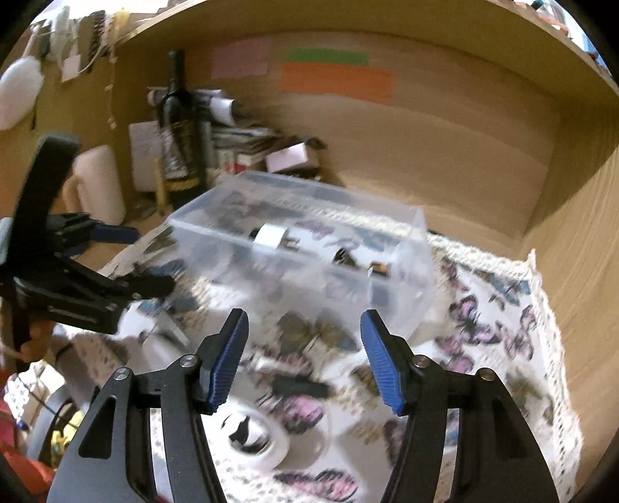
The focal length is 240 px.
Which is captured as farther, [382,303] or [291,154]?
[291,154]

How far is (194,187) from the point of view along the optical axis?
36.2cm

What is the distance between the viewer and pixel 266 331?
213mm

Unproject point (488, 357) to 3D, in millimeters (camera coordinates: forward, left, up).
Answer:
(186, -203, -110)

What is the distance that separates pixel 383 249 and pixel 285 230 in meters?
0.148

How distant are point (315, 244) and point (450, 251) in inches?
8.68

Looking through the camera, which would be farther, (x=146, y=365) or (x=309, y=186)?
(x=309, y=186)

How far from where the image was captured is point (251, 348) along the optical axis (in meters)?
0.198

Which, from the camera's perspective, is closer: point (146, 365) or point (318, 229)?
point (146, 365)

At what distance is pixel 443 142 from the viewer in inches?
12.54

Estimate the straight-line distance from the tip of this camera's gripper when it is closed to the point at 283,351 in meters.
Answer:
0.085

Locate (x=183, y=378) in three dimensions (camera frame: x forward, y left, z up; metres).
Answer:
(0.063, 0.039, -0.040)

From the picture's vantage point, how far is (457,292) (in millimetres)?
264

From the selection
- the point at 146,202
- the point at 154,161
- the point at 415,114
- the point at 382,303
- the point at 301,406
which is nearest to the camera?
the point at 301,406

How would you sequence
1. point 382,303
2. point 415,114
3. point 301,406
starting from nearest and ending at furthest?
1. point 301,406
2. point 382,303
3. point 415,114

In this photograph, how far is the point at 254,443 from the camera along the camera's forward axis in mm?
107

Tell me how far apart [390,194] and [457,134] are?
17.2 centimetres

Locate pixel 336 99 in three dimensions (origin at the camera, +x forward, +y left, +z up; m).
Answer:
(0.354, -0.058, 0.277)

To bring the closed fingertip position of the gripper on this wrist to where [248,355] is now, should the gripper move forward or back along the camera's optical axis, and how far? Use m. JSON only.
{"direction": "forward", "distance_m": 0.062}

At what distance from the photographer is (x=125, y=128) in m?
0.324

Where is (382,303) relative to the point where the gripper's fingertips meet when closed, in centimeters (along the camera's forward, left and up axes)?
(5.5, -6.3, -0.2)

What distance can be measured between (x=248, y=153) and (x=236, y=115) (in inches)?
3.48

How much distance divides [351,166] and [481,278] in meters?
0.299

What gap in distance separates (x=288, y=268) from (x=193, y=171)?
27.0 cm

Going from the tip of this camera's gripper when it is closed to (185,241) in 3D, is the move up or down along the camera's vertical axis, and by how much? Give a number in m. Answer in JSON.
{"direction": "up", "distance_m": 0.052}

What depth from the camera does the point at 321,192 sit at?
31.5 centimetres

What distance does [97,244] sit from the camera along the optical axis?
307 millimetres
